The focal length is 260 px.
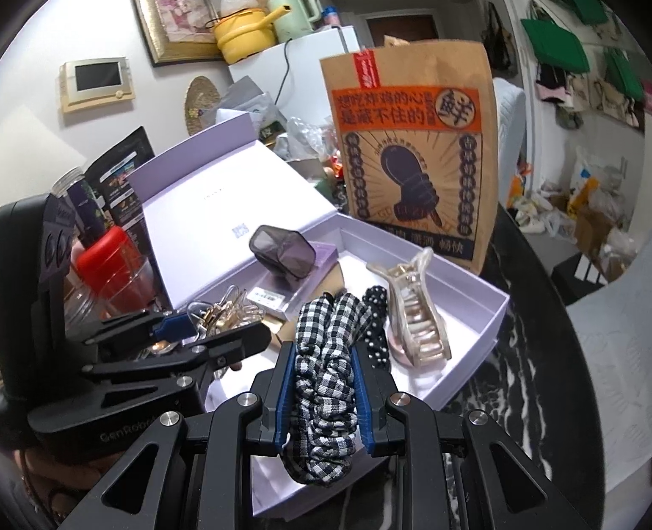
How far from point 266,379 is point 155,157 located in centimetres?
38.7

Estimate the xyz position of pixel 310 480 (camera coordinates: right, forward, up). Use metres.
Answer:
(-0.006, 0.072, -0.079)

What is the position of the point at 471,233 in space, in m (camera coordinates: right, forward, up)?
(0.138, 0.220, 0.031)

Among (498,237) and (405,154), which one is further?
(498,237)

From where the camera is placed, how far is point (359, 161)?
252mm

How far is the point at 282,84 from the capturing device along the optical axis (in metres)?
0.808

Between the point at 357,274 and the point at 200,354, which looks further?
the point at 357,274

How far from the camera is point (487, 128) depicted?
156 mm

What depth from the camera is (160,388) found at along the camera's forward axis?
76 millimetres

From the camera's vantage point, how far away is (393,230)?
10.91 inches

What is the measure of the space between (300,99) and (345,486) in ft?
3.497

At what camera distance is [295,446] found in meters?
0.080

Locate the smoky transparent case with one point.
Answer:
(283, 249)

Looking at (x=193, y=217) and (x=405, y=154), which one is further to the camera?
(x=193, y=217)

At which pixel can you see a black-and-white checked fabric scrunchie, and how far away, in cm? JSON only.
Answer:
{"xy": [325, 372], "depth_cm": 10.0}

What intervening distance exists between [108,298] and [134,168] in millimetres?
223

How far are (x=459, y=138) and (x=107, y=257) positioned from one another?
43.3 centimetres

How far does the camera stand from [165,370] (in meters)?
0.092

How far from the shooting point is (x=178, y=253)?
0.926ft
